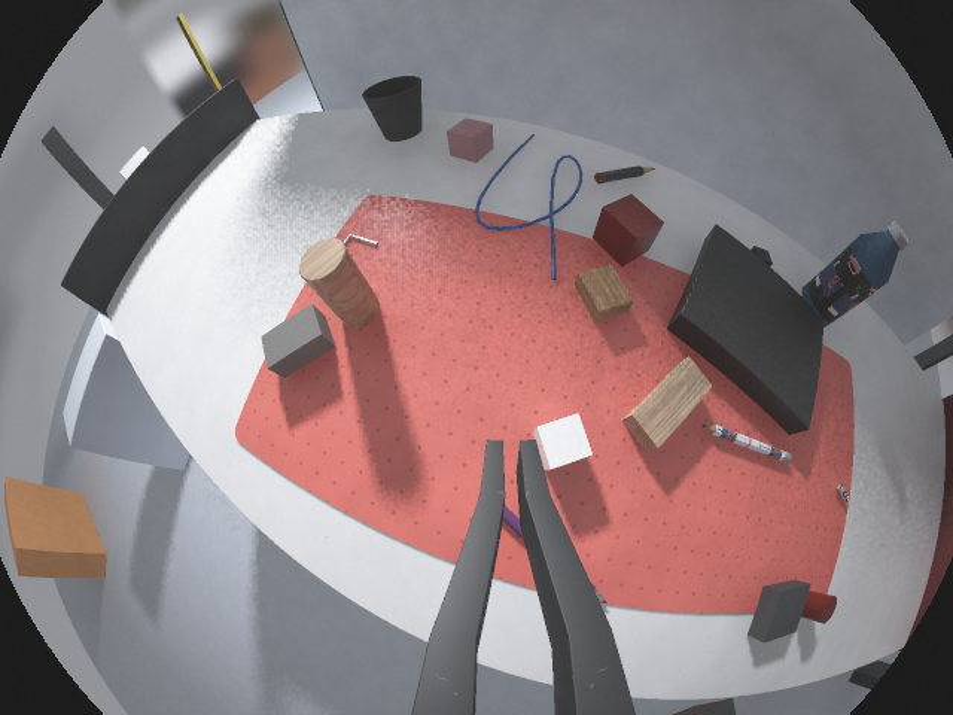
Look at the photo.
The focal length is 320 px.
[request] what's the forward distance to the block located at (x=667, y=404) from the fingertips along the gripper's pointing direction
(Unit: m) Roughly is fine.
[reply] 0.08 m
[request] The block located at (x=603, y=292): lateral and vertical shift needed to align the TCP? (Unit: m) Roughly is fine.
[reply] right by 0.09 m and up by 0.02 m
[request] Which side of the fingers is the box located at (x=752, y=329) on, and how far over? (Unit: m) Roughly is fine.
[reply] right by 0.24 m
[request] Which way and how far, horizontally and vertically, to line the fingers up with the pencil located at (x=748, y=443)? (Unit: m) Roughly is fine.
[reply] right by 0.22 m and down by 0.07 m
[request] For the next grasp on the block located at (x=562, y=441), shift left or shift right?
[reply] right
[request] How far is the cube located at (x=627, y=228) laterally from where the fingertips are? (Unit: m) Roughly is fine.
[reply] right by 0.11 m
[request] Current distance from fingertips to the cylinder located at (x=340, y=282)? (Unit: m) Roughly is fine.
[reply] 0.17 m
